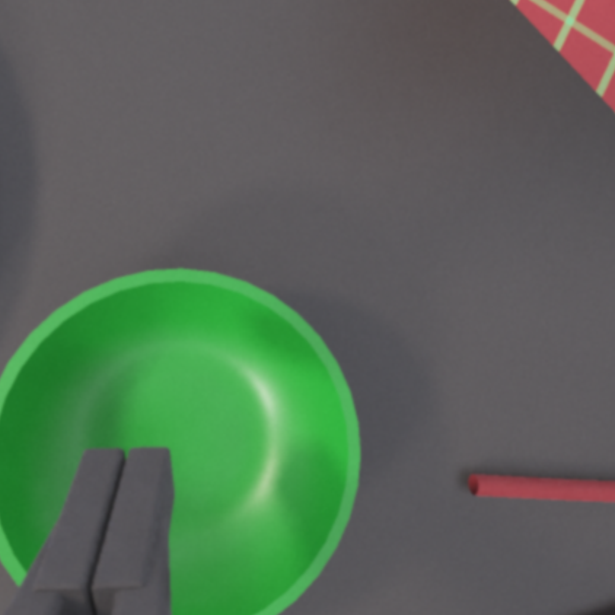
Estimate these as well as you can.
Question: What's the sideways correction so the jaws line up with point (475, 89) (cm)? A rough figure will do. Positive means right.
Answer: +10

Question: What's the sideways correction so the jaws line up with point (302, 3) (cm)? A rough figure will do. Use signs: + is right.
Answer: +4

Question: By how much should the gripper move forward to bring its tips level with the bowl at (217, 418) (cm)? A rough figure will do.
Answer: 4

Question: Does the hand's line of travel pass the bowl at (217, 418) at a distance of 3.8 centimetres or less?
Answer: yes

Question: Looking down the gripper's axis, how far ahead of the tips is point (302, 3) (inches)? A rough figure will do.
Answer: 4

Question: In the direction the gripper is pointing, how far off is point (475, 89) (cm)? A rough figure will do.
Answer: 10

